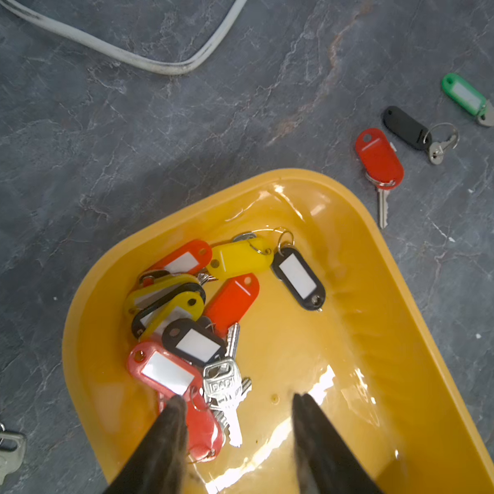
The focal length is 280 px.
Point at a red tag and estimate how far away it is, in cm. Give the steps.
Pixel: (372, 146)
Endpoints: (364, 131), (394, 187)
Span in pixels = √((394 - 364)² + (187 - 131)²) = 64 px
True span ≈ 4.8 cm
Distance = focal length × true span / span in pixels = 280 × 4.8 / 64 = 21.0 cm
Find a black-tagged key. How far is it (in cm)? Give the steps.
Pixel: (292, 270)
Endpoints: (276, 251), (322, 304)
Span in pixels = √((322 - 276)² + (304 - 251)²) = 70 px
True span ≈ 4.9 cm
Distance = focal length × true span / span in pixels = 280 × 4.9 / 70 = 19.6 cm
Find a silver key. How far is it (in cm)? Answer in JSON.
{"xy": [1, 462], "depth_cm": 16.0}
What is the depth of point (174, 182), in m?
0.20
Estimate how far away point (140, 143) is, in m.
0.20
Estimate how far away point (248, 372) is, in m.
0.19
